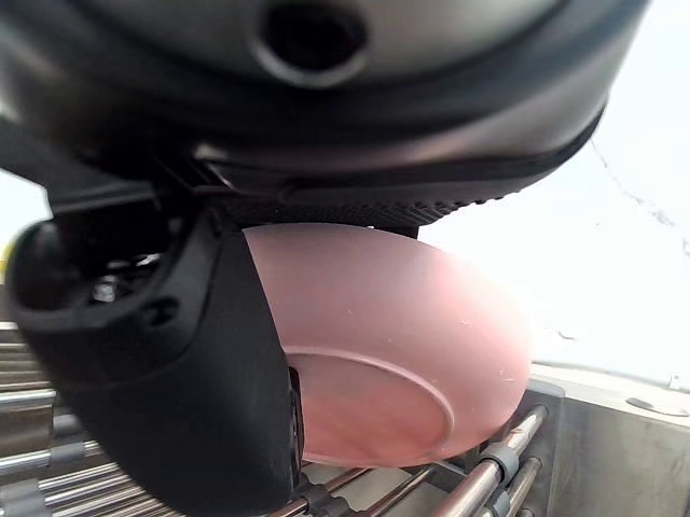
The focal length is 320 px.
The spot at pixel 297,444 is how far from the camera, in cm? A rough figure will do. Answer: 9 centimeters
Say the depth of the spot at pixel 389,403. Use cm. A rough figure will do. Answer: 12 centimeters
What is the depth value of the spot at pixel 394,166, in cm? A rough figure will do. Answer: 6 centimeters
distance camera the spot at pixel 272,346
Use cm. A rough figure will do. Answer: 7 centimeters
